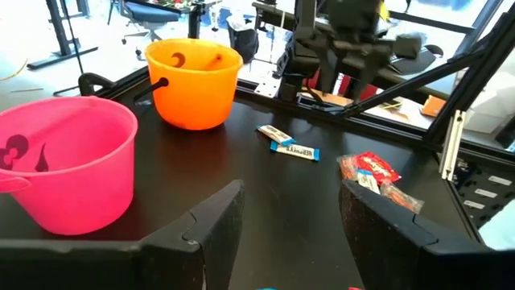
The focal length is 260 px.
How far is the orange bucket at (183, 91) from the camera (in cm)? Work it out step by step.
Physical size ~ 14.2 cm
Edge pixels: (153, 84), (236, 84)
Apparent size = 236 - 153 = 83 px
Depth = focal length * physical size / apparent size = 260 * 14.2 / 83 = 44.5 cm
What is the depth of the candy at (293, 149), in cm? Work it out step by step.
Physical size ~ 9.8 cm
Edge pixels: (270, 145), (319, 155)
Apparent size = sqrt((319 - 270)**2 + (155 - 145)**2) = 50 px
Depth = focal length * physical size / apparent size = 260 * 9.8 / 50 = 51.0 cm
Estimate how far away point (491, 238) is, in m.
1.528
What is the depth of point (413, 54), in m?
0.345
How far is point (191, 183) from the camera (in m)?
0.405
